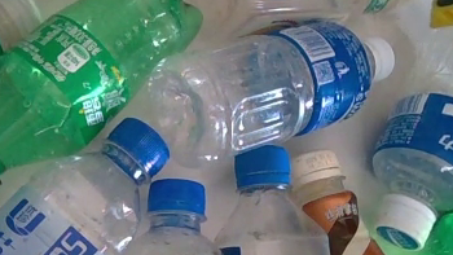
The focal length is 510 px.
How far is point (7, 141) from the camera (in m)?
0.230
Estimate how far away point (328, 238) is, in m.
0.263
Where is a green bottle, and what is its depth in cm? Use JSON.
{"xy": [77, 77], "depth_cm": 23.2}
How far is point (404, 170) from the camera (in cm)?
30.6
